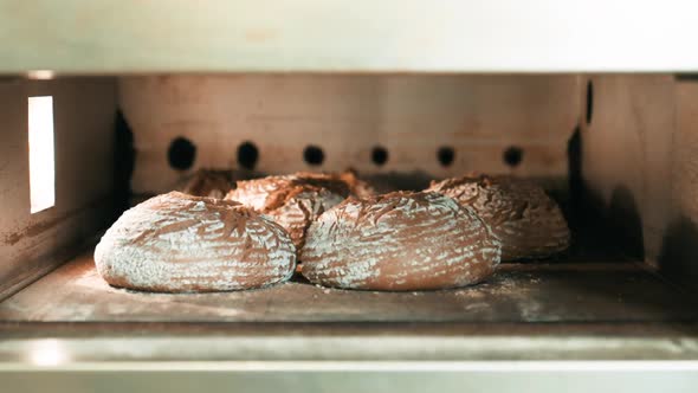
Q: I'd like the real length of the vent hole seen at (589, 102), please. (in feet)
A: The estimated length of the vent hole seen at (589, 102) is 0.2ft.
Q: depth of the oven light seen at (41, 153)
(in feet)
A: The distance between the lens and the oven light seen at (41, 153) is 5.1ft.
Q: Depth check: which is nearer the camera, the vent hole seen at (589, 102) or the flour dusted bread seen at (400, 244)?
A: Of the vent hole seen at (589, 102) and the flour dusted bread seen at (400, 244), the one in front from the camera's view is the flour dusted bread.
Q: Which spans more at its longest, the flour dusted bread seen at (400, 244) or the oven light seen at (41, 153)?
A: Physically, out of the oven light seen at (41, 153) and the flour dusted bread seen at (400, 244), the larger is the flour dusted bread.
